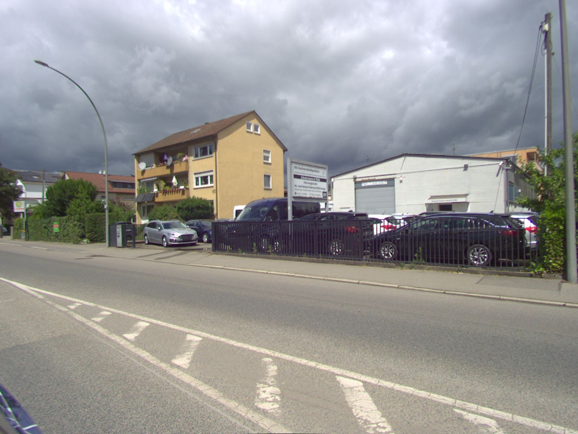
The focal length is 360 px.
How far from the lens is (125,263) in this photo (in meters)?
13.8

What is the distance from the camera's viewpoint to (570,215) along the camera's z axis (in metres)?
7.89

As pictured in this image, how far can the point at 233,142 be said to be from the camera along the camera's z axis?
35.0 metres

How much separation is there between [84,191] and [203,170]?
10.9 m

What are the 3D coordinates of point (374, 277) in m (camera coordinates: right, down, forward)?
(2.16, 1.50, 9.15)

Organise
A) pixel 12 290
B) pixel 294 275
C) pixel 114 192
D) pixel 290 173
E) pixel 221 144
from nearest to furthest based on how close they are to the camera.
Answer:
pixel 12 290 < pixel 294 275 < pixel 290 173 < pixel 221 144 < pixel 114 192

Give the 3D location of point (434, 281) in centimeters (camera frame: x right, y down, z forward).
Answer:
(340, 146, 846)

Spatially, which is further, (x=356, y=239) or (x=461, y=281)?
(x=356, y=239)

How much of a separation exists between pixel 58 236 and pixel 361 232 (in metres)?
25.1

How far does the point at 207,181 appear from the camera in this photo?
37.6 m

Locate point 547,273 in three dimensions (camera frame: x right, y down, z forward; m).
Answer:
(5.90, 1.26, 8.27)

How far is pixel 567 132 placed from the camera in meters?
8.61

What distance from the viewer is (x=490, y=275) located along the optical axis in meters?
8.81

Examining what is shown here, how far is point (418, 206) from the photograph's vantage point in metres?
30.7

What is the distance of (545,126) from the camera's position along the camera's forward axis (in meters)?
9.50

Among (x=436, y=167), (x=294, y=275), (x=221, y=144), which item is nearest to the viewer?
(x=294, y=275)

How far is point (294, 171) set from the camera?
13820 millimetres

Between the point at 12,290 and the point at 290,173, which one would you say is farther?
the point at 290,173

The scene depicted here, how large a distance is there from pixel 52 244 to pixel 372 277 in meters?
26.4

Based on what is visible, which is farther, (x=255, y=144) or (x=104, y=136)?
(x=255, y=144)

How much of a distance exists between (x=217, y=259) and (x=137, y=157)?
107 feet

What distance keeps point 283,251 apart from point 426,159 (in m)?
21.5

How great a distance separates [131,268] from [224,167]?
2287 cm
